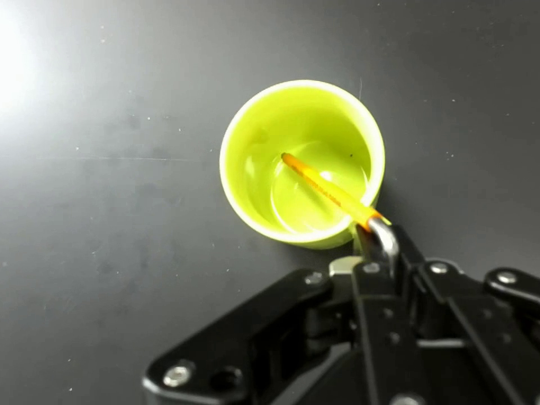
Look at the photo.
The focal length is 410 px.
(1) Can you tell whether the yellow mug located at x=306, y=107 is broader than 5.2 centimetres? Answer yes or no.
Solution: yes
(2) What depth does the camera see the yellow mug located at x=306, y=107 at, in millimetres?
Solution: 239 millimetres
